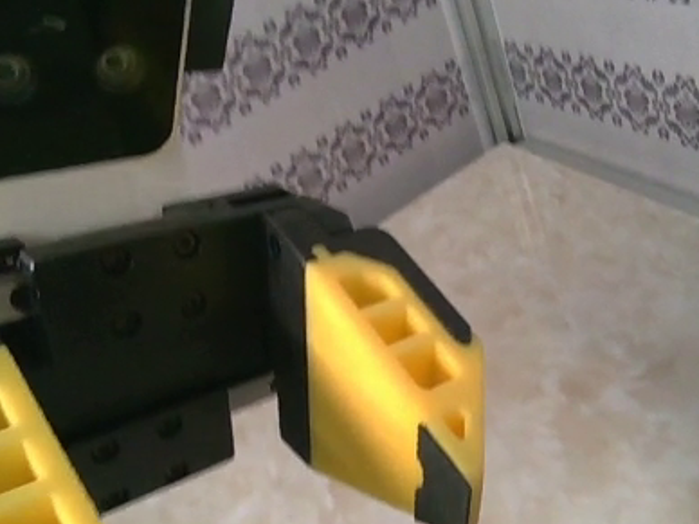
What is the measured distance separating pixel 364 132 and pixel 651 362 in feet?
1.420

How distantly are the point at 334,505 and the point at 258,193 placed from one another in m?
0.396

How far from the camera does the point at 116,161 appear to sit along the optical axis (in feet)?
0.484

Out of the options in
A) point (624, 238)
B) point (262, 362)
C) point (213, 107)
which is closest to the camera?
point (262, 362)

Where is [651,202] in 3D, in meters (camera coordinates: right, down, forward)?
(0.285, -0.056, 0.662)

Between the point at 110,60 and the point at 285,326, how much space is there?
7.1cm

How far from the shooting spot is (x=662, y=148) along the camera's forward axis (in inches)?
26.61

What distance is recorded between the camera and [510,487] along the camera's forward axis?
1.566 ft

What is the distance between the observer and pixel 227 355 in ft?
0.591

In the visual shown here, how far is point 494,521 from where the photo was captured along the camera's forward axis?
0.460 meters

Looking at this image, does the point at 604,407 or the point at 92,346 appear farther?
the point at 604,407

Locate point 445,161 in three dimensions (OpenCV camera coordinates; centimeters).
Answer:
(11.9, -12.2, 88.0)

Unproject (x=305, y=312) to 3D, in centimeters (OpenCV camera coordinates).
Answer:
(-1.0, 1.2, 16.2)

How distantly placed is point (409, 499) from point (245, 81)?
2.142 feet

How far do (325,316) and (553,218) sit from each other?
58.7 cm

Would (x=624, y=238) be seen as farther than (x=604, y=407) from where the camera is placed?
Yes

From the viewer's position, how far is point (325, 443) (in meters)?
0.170

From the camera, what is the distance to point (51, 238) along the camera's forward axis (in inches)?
6.02

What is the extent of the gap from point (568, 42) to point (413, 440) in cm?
66.8

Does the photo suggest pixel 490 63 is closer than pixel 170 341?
No

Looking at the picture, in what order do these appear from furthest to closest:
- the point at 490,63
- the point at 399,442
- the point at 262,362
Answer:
the point at 490,63, the point at 262,362, the point at 399,442

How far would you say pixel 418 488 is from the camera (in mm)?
138

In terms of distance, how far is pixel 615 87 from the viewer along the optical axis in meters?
0.693
